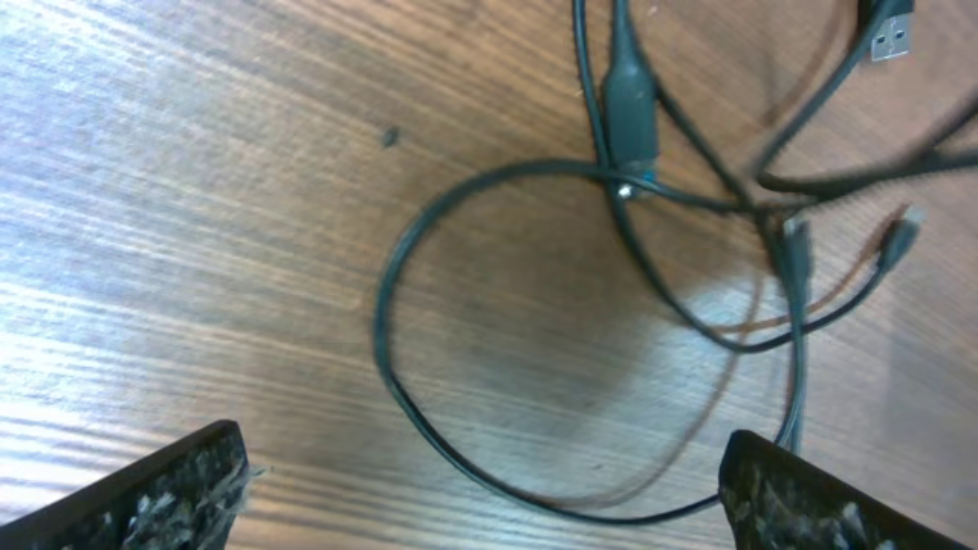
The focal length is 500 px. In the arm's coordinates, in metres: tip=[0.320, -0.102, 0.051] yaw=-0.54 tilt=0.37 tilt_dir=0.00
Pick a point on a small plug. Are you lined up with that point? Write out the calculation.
Small plug: at (905, 228)
Going straight down, the gripper lands at: (421, 332)
Error right in the image ≈ 0.206 m
Error up in the image ≈ 0.023 m
Image right, in the arm's axes = (cos(yaw), sin(yaw)) = (cos(-0.54), sin(-0.54)) = (0.858, -0.514)
Image up, in the arm's axes = (-sin(yaw), cos(yaw)) = (0.514, 0.858)
Move = error right · image right + error up · image up = 0.206 · (0.858, -0.514) + 0.023 · (0.514, 0.858) = (0.189, -0.086) m
Goal = tip + move = (0.320, -0.102) + (0.189, -0.086) = (0.509, -0.188) m
Length of the move = √(0.189² + (-0.086)²) = 0.208 m
Lined up (within 0.02 m)? 0.208 ≥ 0.02, so no
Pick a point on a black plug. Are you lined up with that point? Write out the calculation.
Black plug: at (630, 78)
Going straight down, the gripper lands at: (421, 332)
Error right in the image ≈ 0.064 m
Error up in the image ≈ 0.076 m
Image right, in the arm's axes = (cos(yaw), sin(yaw)) = (cos(-0.54), sin(-0.54)) = (0.858, -0.514)
Image up, in the arm's axes = (-sin(yaw), cos(yaw)) = (0.514, 0.858)
Move = error right · image right + error up · image up = 0.064 · (0.858, -0.514) + 0.076 · (0.514, 0.858) = (0.094, 0.032) m
Goal = tip + move = (0.320, -0.102) + (0.094, 0.032) = (0.414, -0.070) m
Length of the move = √(0.094² + 0.032²) = 0.099 m
Lined up (within 0.02 m)? 0.099 ≥ 0.02, so no
